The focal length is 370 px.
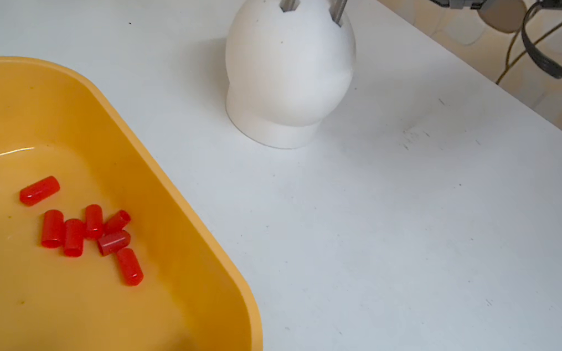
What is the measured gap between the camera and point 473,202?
394 mm

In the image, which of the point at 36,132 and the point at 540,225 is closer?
the point at 36,132

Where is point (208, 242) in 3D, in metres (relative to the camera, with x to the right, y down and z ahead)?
(-0.038, 0.033, 0.190)

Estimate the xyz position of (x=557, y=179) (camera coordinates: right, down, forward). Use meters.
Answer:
(0.346, 0.006, 0.479)

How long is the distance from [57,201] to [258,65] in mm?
179

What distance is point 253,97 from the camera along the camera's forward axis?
326 millimetres

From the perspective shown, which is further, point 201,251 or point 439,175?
point 439,175

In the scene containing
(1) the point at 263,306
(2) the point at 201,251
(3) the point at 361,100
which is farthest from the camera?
(3) the point at 361,100

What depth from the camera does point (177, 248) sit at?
0.695 ft

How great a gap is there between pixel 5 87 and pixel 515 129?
0.59 m

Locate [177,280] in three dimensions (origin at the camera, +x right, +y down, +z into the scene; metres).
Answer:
(-0.063, 0.060, 0.219)

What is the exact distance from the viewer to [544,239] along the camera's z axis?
38.9 cm

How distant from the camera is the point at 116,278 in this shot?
0.22 m

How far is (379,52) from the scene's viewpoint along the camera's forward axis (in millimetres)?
574

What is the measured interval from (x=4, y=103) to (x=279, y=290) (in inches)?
8.59

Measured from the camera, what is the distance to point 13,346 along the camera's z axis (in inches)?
7.23

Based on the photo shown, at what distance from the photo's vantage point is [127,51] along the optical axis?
1.267 feet

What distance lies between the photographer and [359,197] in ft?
1.13

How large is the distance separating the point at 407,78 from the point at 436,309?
350mm

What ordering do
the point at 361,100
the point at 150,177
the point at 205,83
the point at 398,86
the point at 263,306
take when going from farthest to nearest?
1. the point at 398,86
2. the point at 361,100
3. the point at 205,83
4. the point at 263,306
5. the point at 150,177

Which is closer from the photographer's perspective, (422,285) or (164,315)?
(164,315)

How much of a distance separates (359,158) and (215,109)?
6.02 inches

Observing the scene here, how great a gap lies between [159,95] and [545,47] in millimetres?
621
